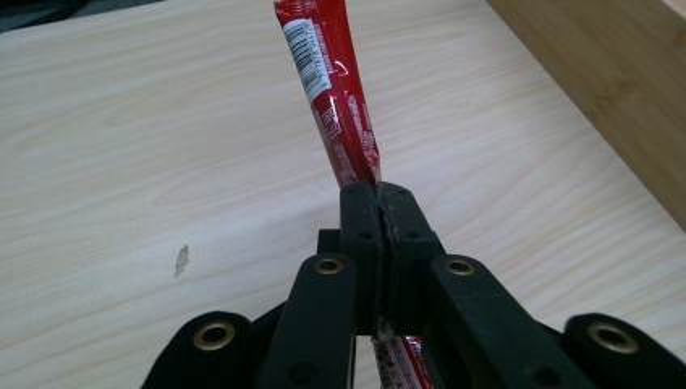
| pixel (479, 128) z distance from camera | 9.1 inches |
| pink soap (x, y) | Not in view |
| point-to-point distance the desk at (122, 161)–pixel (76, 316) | 3.5 inches |
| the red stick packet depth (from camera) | 4.6 inches |
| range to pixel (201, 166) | 8.3 inches |
